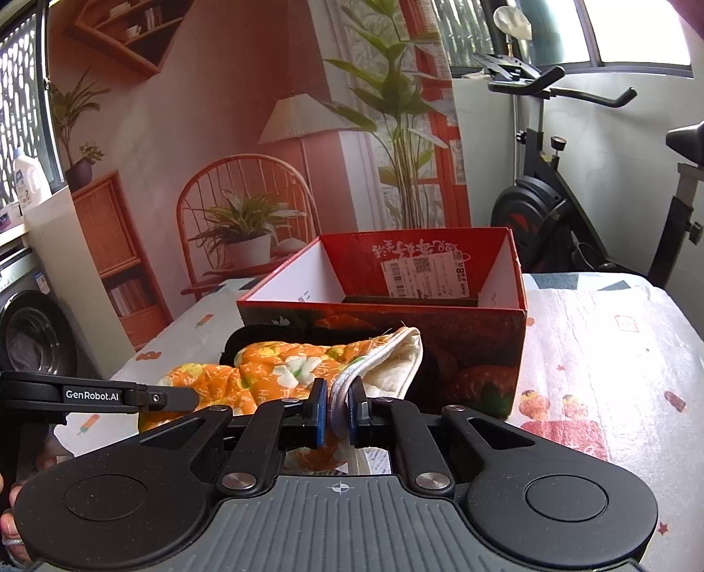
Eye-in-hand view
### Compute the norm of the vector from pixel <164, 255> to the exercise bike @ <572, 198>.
~1293 millimeters

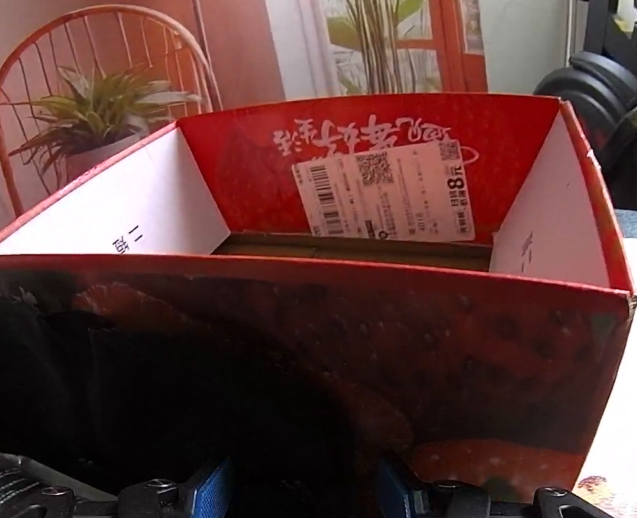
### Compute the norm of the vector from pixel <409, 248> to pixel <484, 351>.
~249 millimeters

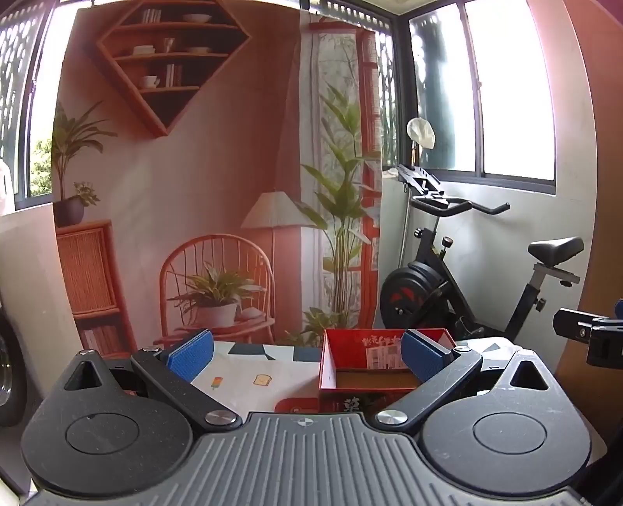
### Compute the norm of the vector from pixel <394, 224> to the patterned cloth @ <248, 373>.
~1335 millimeters

